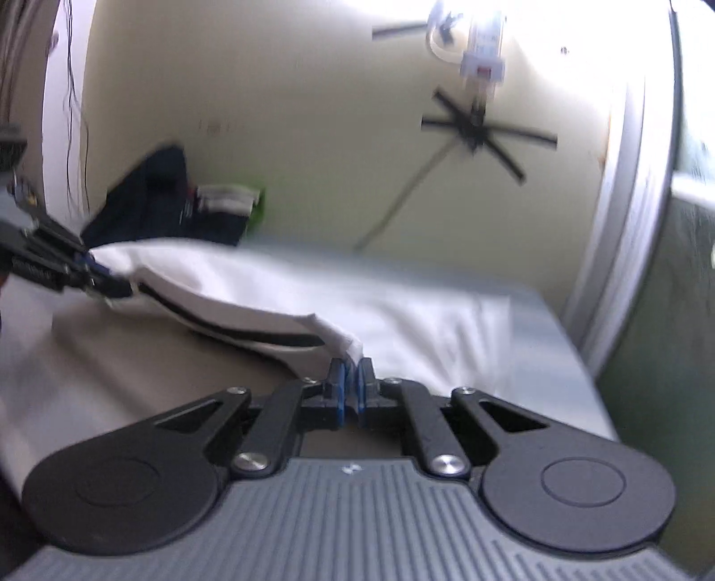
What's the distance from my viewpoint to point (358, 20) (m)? roughly 0.482 m
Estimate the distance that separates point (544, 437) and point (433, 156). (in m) roughly 0.637 m
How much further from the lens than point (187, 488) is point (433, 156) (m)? roughly 0.555 m
